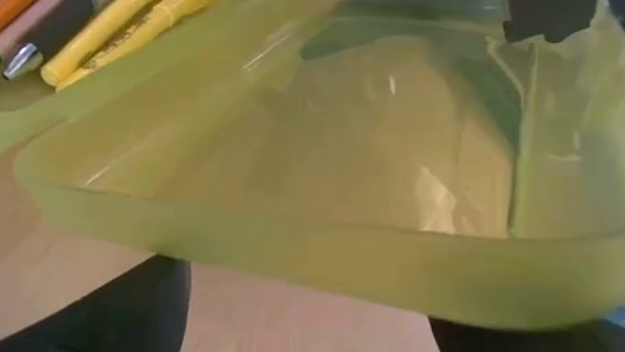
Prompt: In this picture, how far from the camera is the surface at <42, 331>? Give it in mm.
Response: 61mm

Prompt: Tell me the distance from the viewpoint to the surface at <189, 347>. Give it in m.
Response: 0.166m

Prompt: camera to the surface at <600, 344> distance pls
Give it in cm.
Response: 6.8cm

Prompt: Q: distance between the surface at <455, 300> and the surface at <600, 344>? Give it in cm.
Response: 2.0cm

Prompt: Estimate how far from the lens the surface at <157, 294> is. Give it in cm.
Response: 8.3cm

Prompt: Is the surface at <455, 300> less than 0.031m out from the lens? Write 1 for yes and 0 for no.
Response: 0

